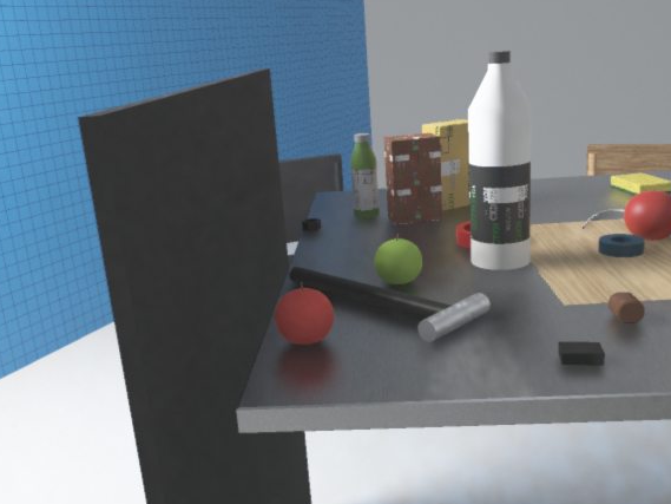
Of the sponge seen at (639, 183) and the hammer seen at (400, 302), the more remote from the camera is the sponge.
In the depth comparison of point (34, 455) and point (543, 305), the closer one is point (543, 305).
Measured from the camera, the closer of point (459, 148) and the bottle seen at (500, 169) is the bottle seen at (500, 169).
In this image, the depth of point (223, 421) is roughly 994 mm.
Point (390, 301) appears at a camera distance of 908 mm.
The scene depth at point (321, 491) is 2096 mm.
The camera's distance to point (433, 320) comes out to 814 mm.
